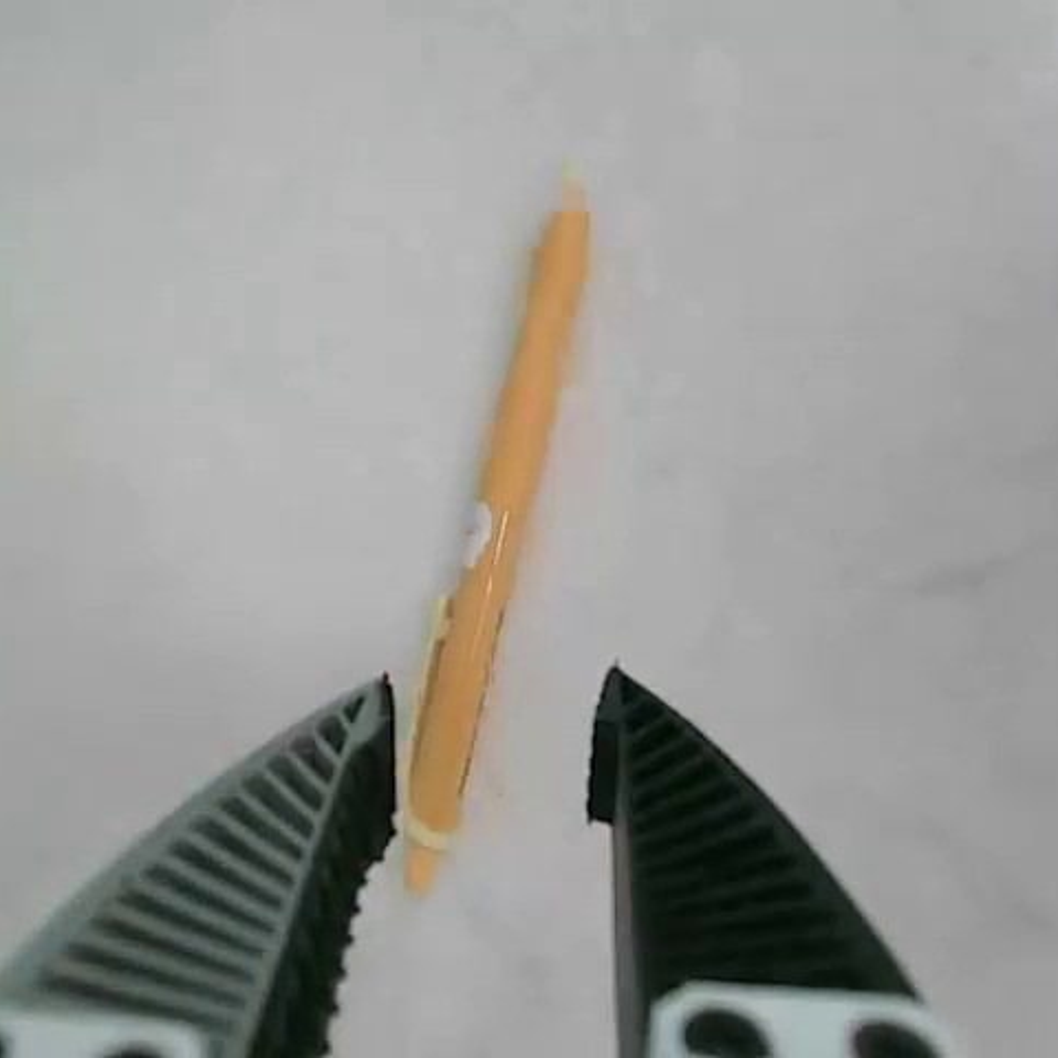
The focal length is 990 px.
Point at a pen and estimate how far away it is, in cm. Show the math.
Location: (512, 463)
Opposite edges: (408, 883), (578, 183)
Size in the image = sqrt((578 - 408)^2 + (883 - 183)^2) = 720 px
True size: about 15.0 cm
Depth = focal length * true size / size in the image = 990 * 15.0 / 720 = 20.6 cm
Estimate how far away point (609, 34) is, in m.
0.214
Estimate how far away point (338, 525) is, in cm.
21.6
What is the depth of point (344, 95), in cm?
22.9
